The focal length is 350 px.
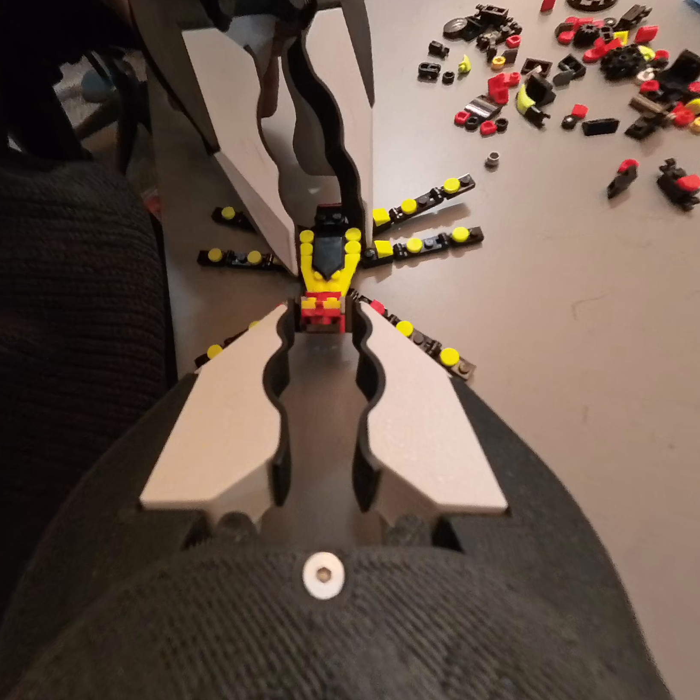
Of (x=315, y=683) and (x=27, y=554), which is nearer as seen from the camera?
(x=315, y=683)

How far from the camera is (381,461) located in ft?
0.24

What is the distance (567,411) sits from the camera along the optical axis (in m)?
0.16

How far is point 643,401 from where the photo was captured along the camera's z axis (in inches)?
6.21

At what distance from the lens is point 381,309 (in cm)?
16.8

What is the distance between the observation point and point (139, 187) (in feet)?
3.63

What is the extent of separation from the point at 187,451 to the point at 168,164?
0.780 ft

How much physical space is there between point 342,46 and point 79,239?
14.7cm

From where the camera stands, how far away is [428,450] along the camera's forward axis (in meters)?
0.07

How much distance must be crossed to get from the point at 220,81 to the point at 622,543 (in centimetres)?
23.5

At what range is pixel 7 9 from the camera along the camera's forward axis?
190 mm

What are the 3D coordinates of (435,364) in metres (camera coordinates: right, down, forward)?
(0.023, 0.003, 0.100)

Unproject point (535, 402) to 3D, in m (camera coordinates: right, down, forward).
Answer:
(0.081, 0.022, 0.161)

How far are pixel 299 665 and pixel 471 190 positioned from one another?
21.8 centimetres

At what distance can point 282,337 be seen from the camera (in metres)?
0.11

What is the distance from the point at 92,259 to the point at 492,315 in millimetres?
192

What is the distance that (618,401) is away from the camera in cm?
15.8

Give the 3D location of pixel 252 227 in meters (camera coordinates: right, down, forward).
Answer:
(-0.060, -0.075, 0.201)

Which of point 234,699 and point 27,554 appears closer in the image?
point 234,699
